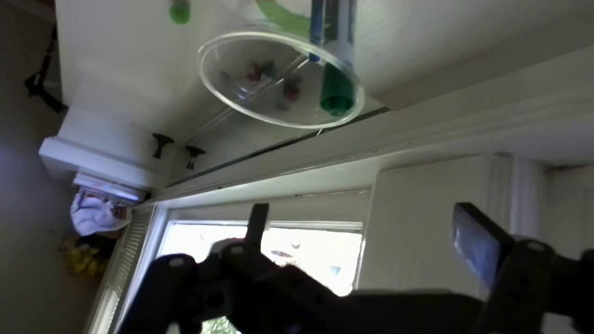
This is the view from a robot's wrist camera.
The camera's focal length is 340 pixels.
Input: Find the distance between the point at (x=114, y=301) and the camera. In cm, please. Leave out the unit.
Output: 141.9
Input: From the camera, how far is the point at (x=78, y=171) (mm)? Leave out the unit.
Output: 1354
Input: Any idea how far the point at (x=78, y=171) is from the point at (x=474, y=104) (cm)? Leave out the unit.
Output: 147.5
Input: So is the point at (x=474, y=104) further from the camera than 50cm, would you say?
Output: no
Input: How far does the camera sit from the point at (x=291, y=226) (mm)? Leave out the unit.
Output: 616
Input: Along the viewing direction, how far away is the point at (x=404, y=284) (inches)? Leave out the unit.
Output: 12.1
